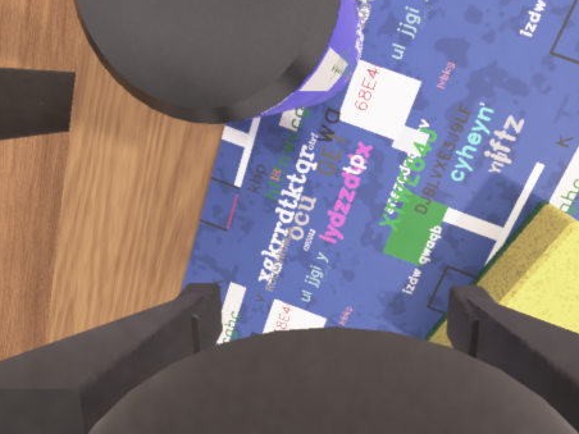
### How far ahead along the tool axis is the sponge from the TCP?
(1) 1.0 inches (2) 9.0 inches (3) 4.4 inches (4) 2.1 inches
4

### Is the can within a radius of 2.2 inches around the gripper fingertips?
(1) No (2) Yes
1

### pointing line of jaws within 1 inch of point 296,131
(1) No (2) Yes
1

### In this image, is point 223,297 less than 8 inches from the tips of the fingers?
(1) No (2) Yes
2

